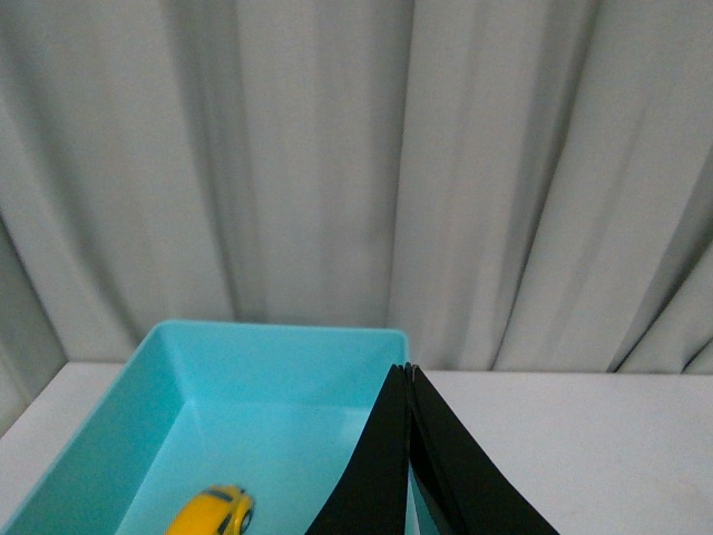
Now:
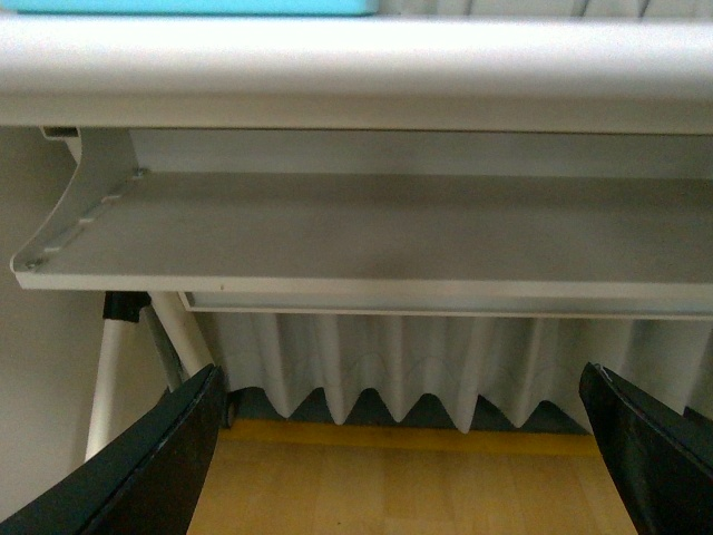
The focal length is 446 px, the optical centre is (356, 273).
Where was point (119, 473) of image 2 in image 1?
on the gripper
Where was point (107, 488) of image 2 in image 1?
on the gripper
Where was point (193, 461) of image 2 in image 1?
on the gripper
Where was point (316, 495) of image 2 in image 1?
out of view
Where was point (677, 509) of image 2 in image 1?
on the gripper
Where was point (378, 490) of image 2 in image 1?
out of view
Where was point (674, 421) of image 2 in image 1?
on the gripper
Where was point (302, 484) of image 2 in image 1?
out of view
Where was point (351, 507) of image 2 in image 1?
out of view
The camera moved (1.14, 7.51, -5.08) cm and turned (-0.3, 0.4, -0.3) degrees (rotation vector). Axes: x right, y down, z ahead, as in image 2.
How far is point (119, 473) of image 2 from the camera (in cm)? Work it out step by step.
Match in image 1: it moves with the camera, so can't triangulate
Depth by eye ≈ 6.7 cm
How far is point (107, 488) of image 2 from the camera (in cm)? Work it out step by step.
Match in image 1: it moves with the camera, so can't triangulate
Depth by eye ≈ 6.4 cm
